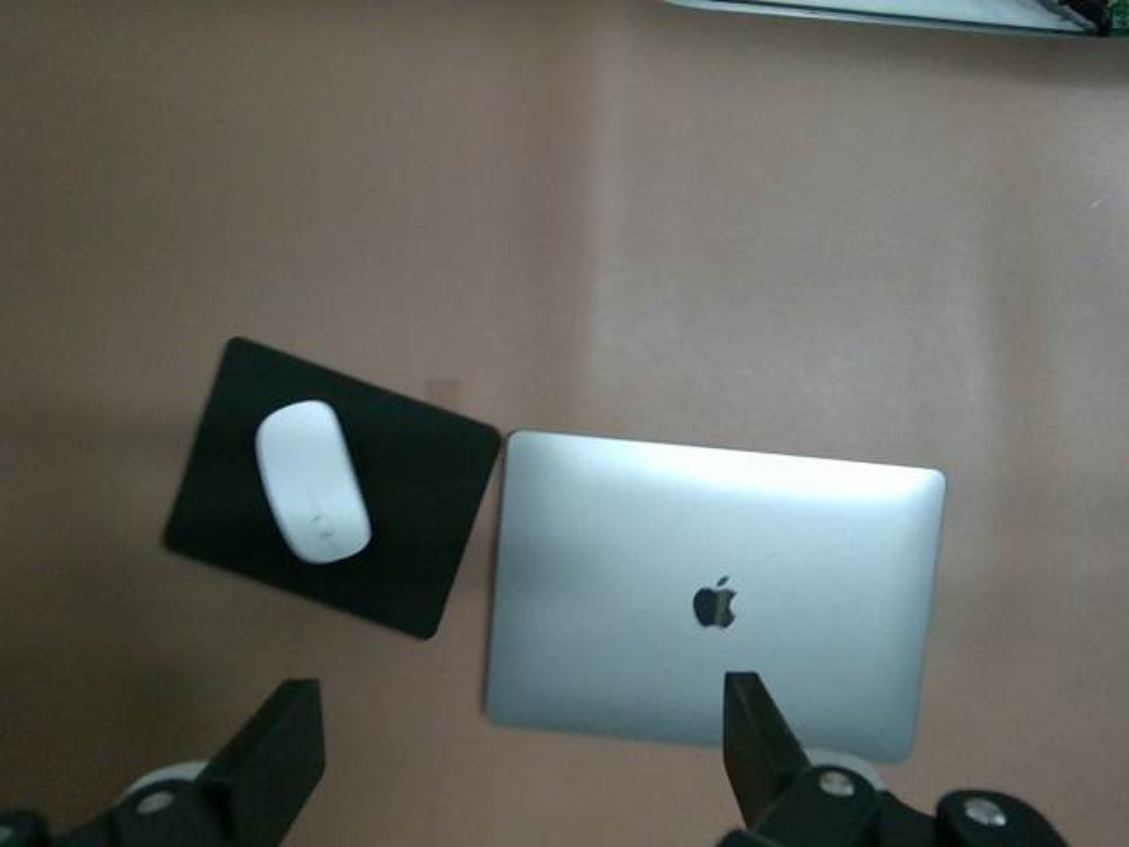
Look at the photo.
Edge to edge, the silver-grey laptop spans 20.9 cm.
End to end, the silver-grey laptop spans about 30.3 cm.
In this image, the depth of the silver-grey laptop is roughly 47.4 cm.
